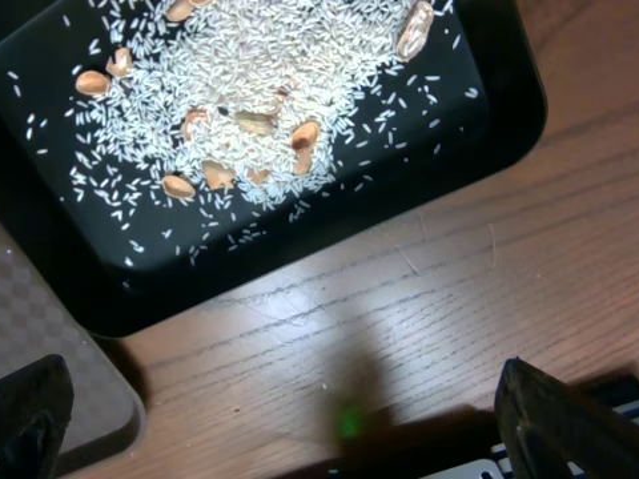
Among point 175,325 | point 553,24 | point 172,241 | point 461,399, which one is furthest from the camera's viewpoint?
point 461,399

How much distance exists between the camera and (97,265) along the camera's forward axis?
0.27 m

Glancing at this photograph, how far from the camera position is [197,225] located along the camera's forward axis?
10.24 inches

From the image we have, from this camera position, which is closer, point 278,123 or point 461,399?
point 278,123

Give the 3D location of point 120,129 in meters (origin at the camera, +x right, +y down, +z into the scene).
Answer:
(-0.115, -0.063, 0.238)

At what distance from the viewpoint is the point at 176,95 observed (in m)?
0.23

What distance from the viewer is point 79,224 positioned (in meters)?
0.26

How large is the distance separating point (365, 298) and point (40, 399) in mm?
219

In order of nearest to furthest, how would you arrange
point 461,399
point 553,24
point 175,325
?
point 553,24, point 175,325, point 461,399

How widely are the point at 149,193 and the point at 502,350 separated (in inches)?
9.76

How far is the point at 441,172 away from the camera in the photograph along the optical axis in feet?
0.78

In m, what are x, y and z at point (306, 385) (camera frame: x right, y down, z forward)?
(-0.010, 0.103, 0.307)

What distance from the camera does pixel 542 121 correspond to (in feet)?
0.66

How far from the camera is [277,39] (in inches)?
8.69

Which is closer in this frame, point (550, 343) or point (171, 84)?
point (171, 84)

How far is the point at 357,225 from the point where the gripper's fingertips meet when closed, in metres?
0.15

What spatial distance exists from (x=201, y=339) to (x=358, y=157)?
0.16 meters

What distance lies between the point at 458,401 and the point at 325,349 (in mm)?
102

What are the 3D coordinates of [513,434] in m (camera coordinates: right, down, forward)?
(0.038, 0.038, 0.088)

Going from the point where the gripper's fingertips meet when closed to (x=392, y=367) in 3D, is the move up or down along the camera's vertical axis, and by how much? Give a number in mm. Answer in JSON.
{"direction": "down", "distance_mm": 53}

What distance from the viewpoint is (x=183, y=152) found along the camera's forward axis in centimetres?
24.2

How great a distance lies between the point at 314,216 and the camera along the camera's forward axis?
25.5 centimetres

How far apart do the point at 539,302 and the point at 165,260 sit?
23.7 cm

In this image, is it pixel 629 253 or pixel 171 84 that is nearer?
pixel 171 84

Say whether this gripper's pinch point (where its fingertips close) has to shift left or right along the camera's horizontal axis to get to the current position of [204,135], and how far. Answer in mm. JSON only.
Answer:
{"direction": "left", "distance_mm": 56}

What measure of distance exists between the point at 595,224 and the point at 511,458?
218mm

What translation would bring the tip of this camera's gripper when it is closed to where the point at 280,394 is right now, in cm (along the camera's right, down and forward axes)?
(-2.0, 7.7, 21.6)
